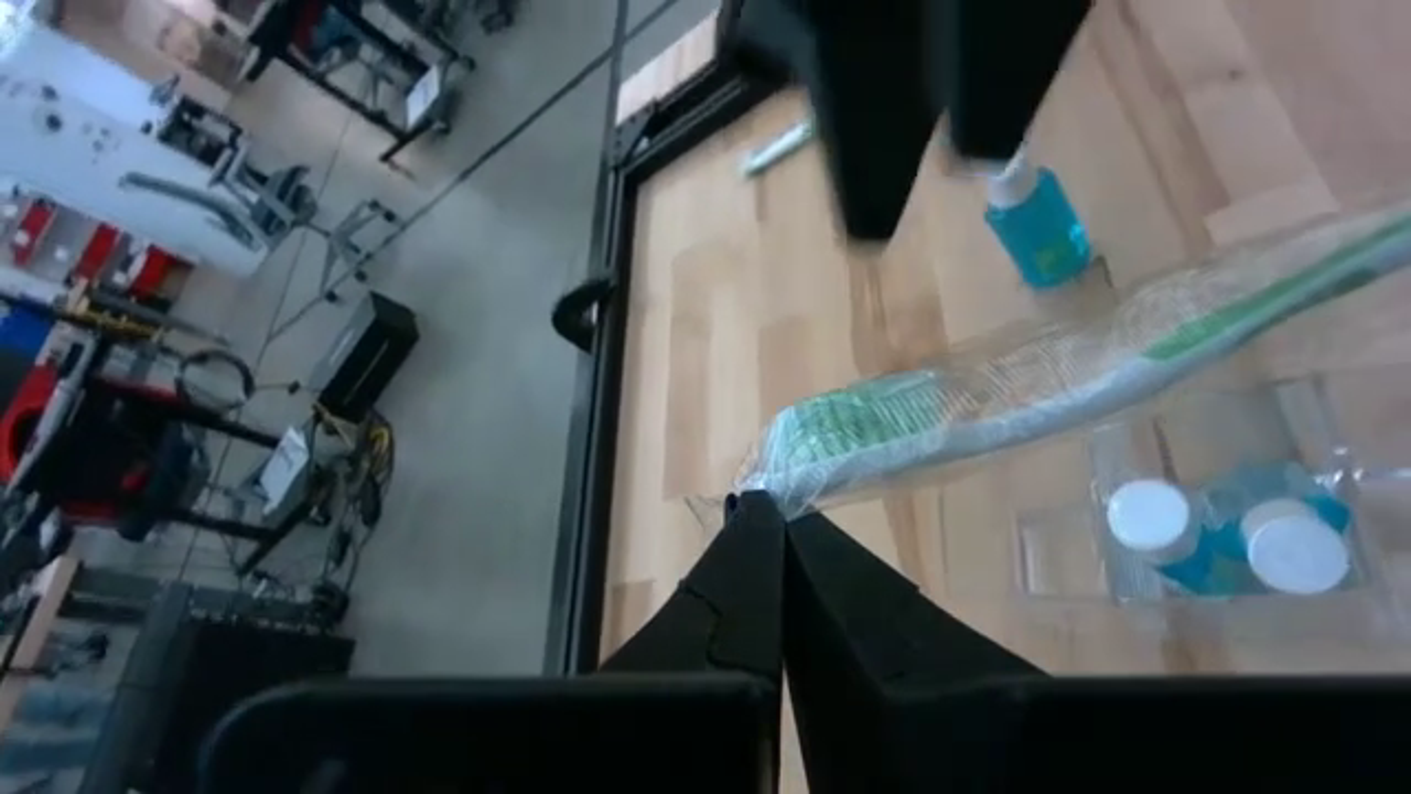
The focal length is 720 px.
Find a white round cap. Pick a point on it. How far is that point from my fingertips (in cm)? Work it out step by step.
Where the fingertips would meet: at (778, 528), depth ≈ 11.0 cm
White round cap: at (1301, 561), depth ≈ 19.8 cm
Ahead = object depth − fingertip depth = 19.8 − 11.0 = 8.8 cm
Right of the fingertips ≈ 15.5 cm
Down from the fingertips ≈ 2.5 cm
Straight-line distance = √(ahead² + right² + down²) = √(8.8² + 15.5² + 2.5²) = 18.0 cm
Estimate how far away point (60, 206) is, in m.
4.416
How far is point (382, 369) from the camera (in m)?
3.184
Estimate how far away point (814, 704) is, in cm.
8.1
